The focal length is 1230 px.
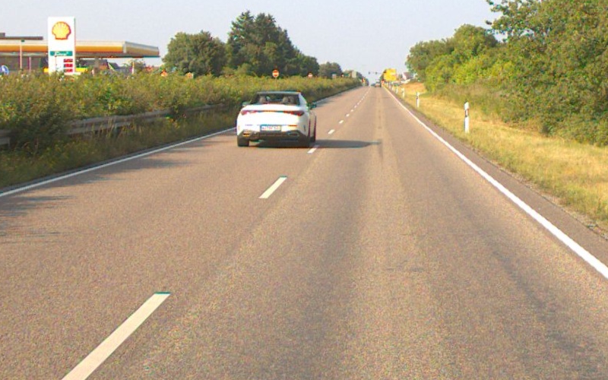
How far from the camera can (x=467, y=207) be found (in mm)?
15872

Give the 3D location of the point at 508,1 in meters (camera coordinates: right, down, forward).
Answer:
(8.32, -7.33, 49.35)

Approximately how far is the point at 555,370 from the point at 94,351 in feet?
8.74

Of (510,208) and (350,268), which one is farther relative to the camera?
(510,208)

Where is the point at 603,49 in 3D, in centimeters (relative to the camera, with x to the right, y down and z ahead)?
(1081, -480, 4352)

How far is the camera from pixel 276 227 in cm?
1375

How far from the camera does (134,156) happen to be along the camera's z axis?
27.1 meters

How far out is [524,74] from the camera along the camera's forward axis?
49097 mm

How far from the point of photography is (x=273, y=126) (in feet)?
97.5

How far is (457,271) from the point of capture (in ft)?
34.2

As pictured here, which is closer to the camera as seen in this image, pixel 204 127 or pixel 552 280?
pixel 552 280

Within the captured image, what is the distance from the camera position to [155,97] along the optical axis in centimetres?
3780

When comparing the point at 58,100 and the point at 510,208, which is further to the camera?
the point at 58,100

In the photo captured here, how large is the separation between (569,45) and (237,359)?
3697 cm

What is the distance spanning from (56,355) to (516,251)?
5.47 metres

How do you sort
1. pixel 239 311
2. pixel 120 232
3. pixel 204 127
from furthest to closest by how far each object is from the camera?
pixel 204 127
pixel 120 232
pixel 239 311

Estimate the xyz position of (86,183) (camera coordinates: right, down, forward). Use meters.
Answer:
(-3.40, -0.11, 19.66)

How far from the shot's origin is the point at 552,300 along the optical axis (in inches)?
352

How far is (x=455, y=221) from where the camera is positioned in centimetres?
1435

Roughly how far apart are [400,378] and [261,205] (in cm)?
976

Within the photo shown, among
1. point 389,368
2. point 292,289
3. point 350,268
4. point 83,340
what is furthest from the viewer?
point 350,268

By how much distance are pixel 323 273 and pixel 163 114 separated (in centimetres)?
2693

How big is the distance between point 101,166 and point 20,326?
51.7 ft
